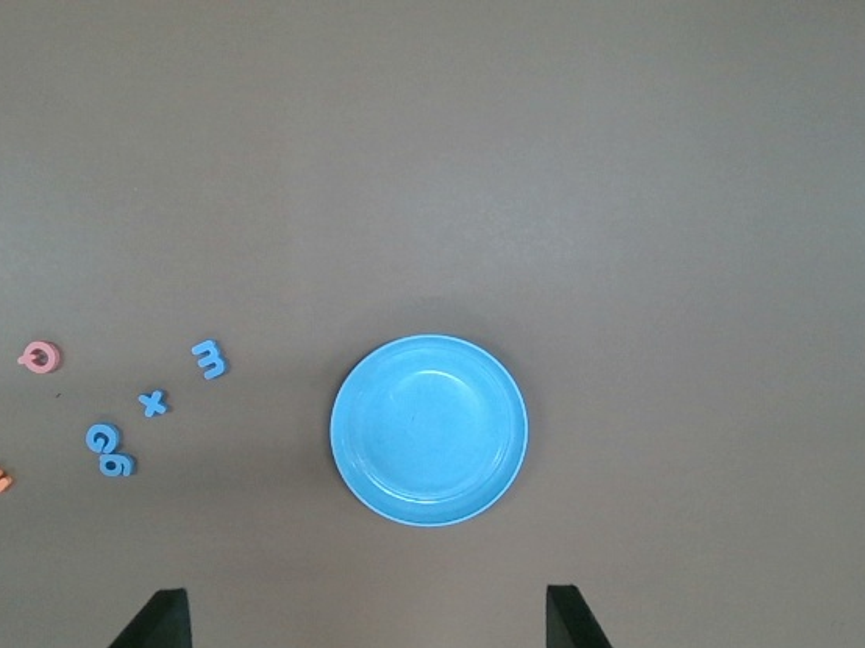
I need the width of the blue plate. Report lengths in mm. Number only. 196
